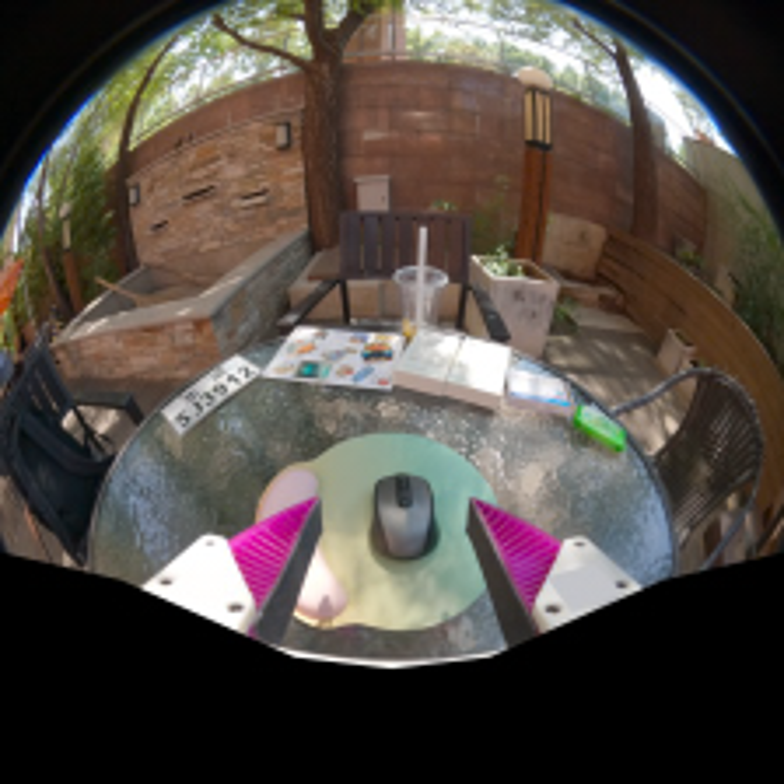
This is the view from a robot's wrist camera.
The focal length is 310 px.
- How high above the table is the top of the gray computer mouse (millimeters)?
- 37 mm
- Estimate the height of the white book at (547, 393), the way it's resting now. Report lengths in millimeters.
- 18 mm
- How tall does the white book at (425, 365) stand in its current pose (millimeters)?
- 30 mm
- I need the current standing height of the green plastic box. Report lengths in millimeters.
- 19 mm
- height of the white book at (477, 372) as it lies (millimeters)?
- 28 mm
